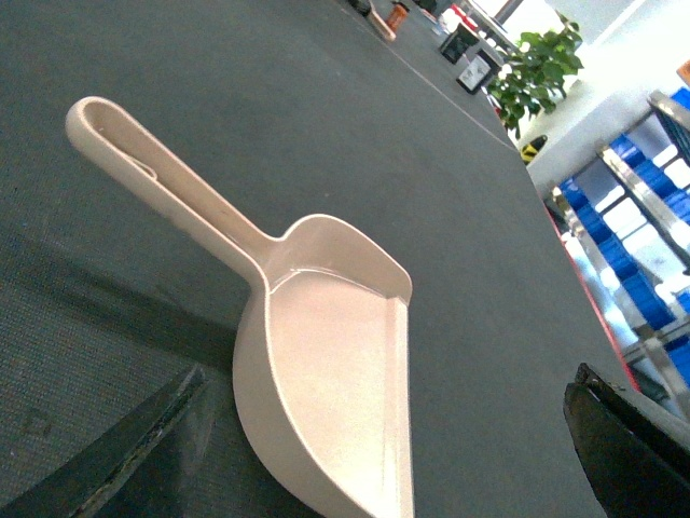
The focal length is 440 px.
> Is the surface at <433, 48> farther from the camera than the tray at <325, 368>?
Yes.
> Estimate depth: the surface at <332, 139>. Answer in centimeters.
Around 62.0 centimeters.
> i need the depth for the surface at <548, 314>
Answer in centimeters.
Around 67.4 centimeters.
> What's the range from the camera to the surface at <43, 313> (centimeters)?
Around 23.5 centimeters.
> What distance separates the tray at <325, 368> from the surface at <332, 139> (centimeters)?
Around 39.0 centimeters.
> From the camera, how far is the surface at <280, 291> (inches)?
Around 13.8 inches.
